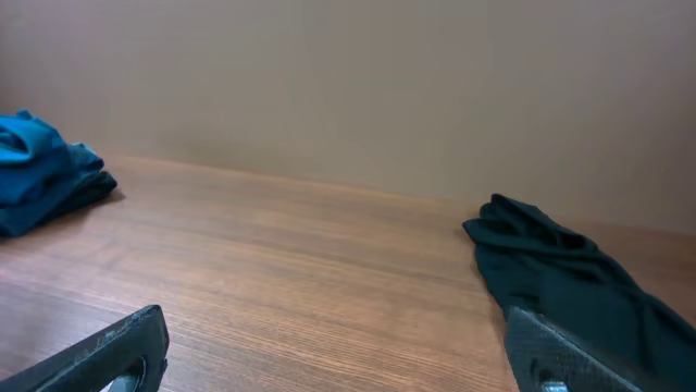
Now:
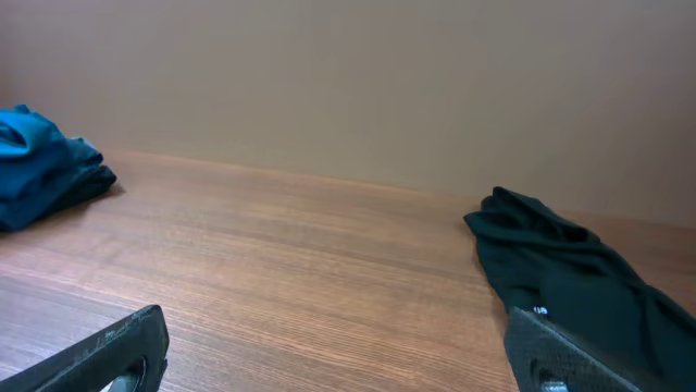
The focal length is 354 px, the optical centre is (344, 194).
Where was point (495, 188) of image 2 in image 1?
[493, 195]
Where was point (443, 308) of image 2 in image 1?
[441, 315]
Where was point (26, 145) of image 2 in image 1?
[28, 151]
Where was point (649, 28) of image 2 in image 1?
[644, 39]
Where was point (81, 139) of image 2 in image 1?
[81, 145]
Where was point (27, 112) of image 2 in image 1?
[29, 118]
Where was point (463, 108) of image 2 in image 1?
[462, 116]
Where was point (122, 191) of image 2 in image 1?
[122, 196]
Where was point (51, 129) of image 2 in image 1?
[53, 134]
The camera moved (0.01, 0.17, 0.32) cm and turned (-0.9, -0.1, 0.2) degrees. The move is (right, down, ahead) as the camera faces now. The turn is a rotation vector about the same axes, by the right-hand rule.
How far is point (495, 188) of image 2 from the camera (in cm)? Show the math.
Same point in image 1: (493, 195)
Lens distortion: small
With the camera's turn undone = (493, 195) rotated by (0.9, 0.1, -0.2) degrees = (494, 189)
Parallax in x = 494 − 495 = -1 px, too small to triangulate
Estimated depth ≈ 52.9 cm
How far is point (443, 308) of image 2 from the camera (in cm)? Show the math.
Same point in image 1: (441, 315)
Lens distortion: small
With the camera's turn undone = (441, 315) rotated by (0.9, 0.1, -0.2) degrees = (442, 309)
Parallax in x = 442 − 443 = -1 px, too small to triangulate
Estimated depth ≈ 36.0 cm
